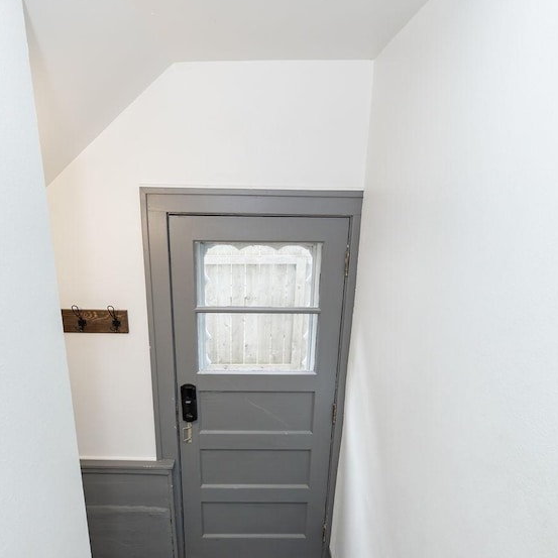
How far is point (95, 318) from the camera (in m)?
1.914
